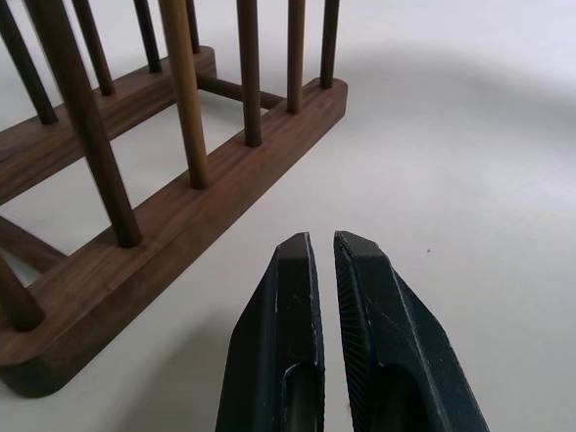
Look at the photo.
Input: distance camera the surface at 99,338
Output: 12.2 cm
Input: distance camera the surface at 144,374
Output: 11.9 cm
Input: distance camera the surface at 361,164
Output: 20.2 cm
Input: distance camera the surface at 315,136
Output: 21.5 cm
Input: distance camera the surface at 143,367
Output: 12.1 cm
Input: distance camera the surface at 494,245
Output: 16.1 cm
